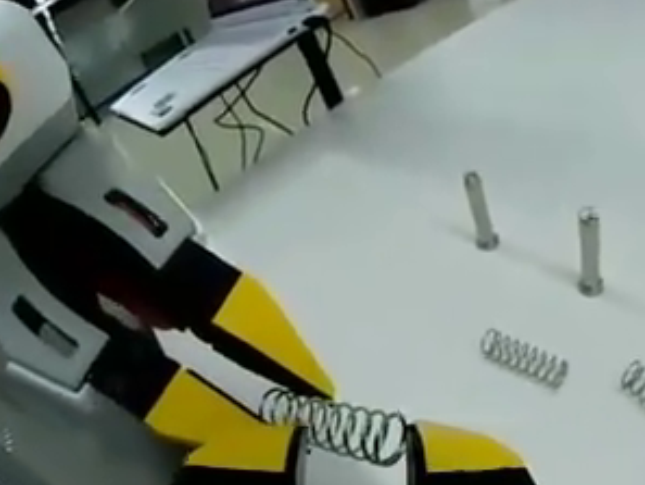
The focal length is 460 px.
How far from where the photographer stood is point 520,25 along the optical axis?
661mm

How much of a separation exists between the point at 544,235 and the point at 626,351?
4.44 inches

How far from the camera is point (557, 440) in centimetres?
19.1

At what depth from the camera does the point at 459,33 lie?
2.374 feet

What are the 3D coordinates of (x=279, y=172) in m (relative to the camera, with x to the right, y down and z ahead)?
(-0.053, -0.085, 0.559)

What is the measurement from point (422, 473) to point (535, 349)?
7.10 inches

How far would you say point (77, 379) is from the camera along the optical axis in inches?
4.62

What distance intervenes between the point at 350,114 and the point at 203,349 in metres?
0.387

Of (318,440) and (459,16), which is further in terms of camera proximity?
(459,16)

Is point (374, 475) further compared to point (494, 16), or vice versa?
point (494, 16)

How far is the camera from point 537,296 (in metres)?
0.263

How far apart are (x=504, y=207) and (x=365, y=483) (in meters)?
0.229

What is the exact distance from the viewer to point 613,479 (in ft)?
0.527

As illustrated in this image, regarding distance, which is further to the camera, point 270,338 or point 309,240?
point 309,240

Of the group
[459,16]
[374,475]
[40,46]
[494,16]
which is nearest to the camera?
[40,46]

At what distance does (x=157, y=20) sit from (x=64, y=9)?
4.495ft

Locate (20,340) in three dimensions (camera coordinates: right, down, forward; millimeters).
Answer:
(-92, 30, 116)

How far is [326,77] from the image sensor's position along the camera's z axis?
773 millimetres

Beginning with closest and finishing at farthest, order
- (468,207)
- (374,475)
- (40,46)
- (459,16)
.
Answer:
(40,46), (374,475), (468,207), (459,16)

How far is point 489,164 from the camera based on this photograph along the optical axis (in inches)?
15.38

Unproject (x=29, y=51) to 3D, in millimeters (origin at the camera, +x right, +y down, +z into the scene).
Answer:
(-84, -53, 103)

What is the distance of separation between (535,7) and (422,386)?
767 mm

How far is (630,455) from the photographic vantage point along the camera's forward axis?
16.4cm
